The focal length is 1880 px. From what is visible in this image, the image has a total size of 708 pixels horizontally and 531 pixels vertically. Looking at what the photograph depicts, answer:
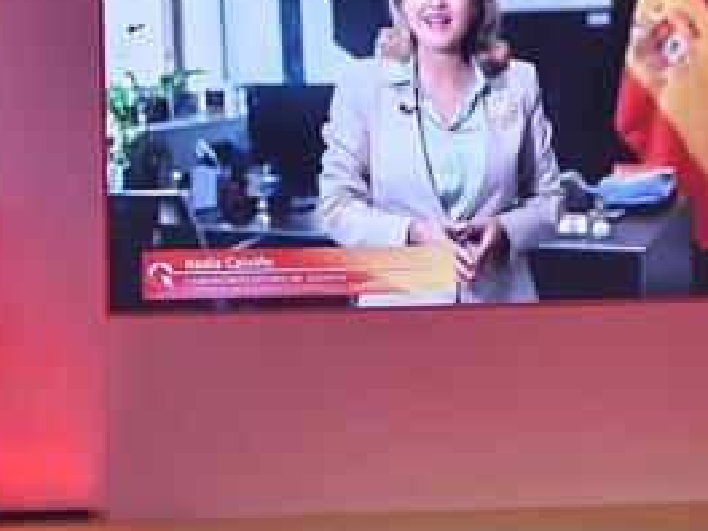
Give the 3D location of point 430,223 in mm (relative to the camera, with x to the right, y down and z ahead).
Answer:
(351, -191, 8621)

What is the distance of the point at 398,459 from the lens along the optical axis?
8.72 meters

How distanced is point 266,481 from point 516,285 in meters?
1.46

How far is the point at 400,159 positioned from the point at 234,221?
0.82m

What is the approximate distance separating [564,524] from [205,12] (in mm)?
2897

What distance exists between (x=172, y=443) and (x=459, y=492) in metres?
1.35

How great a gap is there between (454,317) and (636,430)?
100 centimetres

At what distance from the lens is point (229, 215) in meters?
8.71

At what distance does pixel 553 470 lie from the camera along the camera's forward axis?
8.68 m

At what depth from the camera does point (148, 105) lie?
8.74 meters

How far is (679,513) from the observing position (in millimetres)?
8088

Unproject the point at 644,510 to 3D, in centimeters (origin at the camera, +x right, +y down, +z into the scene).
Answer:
(129, 109, 831)

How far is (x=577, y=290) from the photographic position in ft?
28.3

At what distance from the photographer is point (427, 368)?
8725 millimetres

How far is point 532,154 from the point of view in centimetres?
860

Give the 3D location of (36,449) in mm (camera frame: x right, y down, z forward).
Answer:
(-1461, 847, 8812)

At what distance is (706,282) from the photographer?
8.60m

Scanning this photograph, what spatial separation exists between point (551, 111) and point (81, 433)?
2.63 metres
